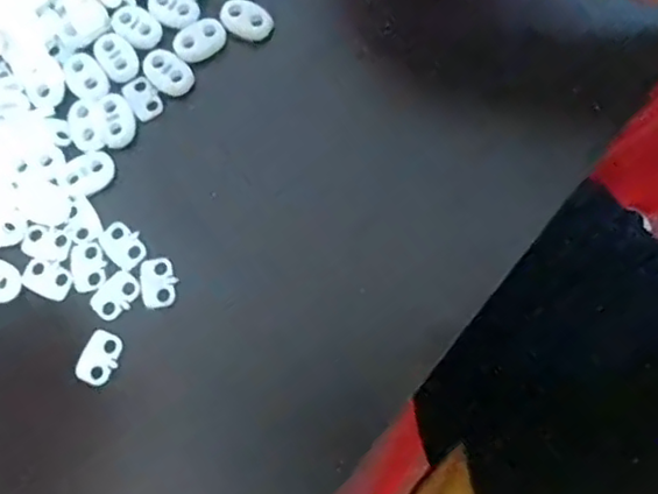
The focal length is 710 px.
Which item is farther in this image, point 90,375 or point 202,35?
point 202,35

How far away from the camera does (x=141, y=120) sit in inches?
11.04

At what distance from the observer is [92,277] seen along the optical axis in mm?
264

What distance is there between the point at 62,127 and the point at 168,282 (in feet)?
0.26

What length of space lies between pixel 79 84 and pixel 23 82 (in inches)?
0.85

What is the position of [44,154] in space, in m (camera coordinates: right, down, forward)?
(-0.113, -0.037, 0.272)

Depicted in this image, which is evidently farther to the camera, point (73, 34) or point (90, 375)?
point (73, 34)

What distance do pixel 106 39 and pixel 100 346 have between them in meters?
0.13

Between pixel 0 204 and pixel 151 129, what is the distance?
0.07 m

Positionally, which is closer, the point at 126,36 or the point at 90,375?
the point at 90,375

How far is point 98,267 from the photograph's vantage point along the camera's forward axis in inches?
10.45

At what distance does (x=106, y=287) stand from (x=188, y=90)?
0.286 ft

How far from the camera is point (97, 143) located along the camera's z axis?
0.27m

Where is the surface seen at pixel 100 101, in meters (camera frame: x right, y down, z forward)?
(-0.092, -0.058, 0.278)

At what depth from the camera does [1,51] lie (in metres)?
0.27

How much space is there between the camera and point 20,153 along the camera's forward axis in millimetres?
270

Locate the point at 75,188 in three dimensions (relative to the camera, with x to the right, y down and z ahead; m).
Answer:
(-0.099, -0.023, 0.270)

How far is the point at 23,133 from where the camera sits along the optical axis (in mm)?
272

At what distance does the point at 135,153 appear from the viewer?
28.0 cm

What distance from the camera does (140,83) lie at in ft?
0.93

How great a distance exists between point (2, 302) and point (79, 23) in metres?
0.12
